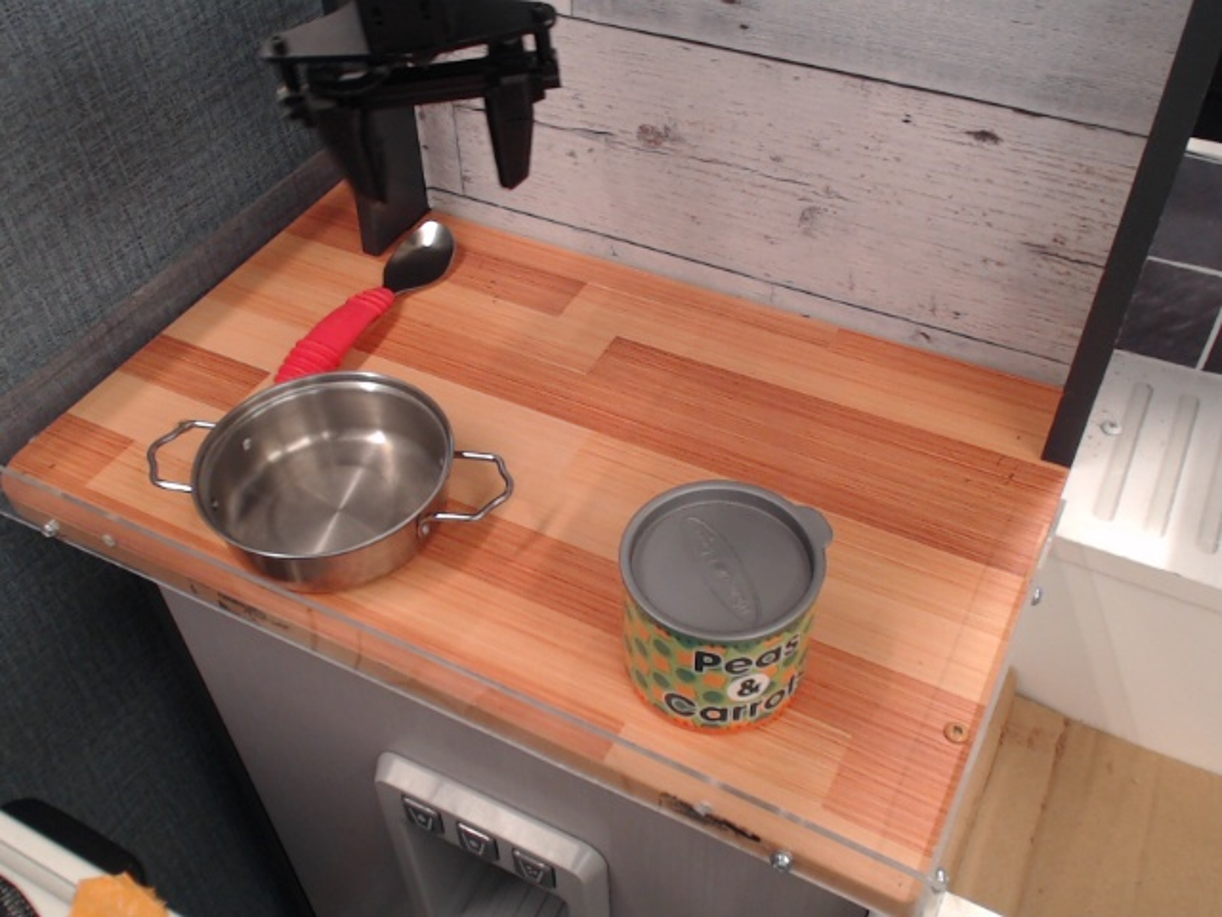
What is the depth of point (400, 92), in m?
0.424
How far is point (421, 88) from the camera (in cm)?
42.4
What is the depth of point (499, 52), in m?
0.418
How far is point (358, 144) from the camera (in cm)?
42.9
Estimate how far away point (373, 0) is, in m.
0.387
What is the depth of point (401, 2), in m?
0.389
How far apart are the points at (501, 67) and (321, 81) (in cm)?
6.4
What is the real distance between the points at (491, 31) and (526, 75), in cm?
1.9
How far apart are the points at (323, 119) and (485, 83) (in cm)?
6.0
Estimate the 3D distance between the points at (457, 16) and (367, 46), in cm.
3.4
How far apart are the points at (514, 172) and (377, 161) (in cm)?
5.5
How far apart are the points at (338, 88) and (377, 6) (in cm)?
3.9
